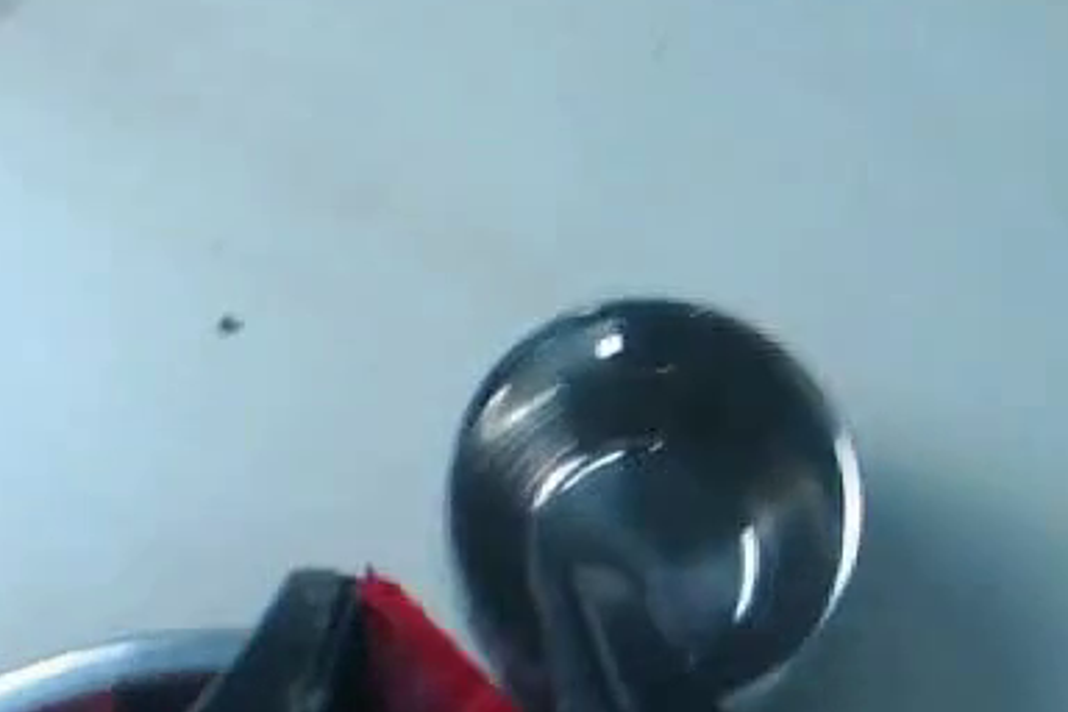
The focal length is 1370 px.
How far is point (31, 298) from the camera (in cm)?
32.5
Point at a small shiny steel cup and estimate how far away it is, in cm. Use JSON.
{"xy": [649, 432], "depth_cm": 25.2}
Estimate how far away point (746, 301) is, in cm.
30.4
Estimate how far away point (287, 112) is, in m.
0.334
